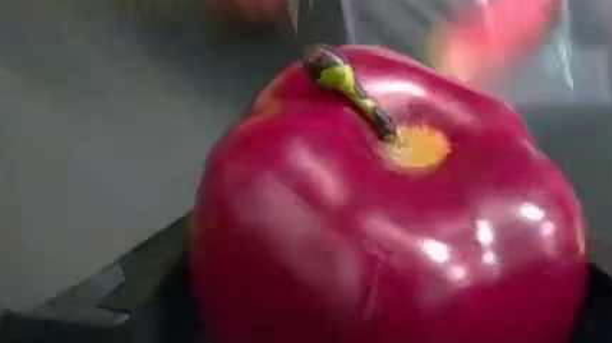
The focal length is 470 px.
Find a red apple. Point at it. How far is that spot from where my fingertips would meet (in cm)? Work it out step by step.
Where the fingertips would meet: pixel (374, 223), depth ~ 10.9 cm
Red apple: pixel (390, 228), depth ~ 6.1 cm
Ahead = object depth - fingertip depth = 6.1 - 10.9 = -4.8 cm
Right of the fingertips ~ -0.3 cm
Down from the fingertips ~ -0.7 cm
Total distance = sqrt(ahead**2 + right**2 + down**2) = sqrt((-4.8)**2 + (-0.3)**2 + (-0.7)**2) = 4.9 cm
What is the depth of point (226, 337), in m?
0.073
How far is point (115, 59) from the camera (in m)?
0.310
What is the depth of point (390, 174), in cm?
6.9
